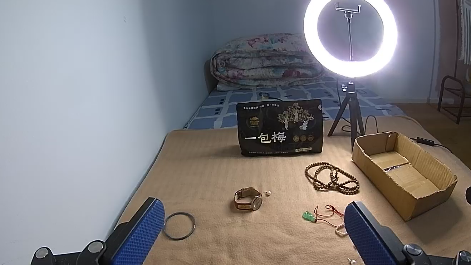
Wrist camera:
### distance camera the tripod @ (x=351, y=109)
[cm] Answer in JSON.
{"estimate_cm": 58.9}

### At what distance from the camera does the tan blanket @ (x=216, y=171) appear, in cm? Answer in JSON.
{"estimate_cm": 57.7}

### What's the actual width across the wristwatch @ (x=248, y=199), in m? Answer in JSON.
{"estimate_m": 0.063}

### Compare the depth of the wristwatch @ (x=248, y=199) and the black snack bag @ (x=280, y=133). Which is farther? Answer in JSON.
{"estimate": "black snack bag"}

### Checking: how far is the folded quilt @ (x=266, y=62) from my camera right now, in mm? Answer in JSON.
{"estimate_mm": 1291}

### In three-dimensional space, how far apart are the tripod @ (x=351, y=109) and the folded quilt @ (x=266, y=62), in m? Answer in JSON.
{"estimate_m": 0.826}

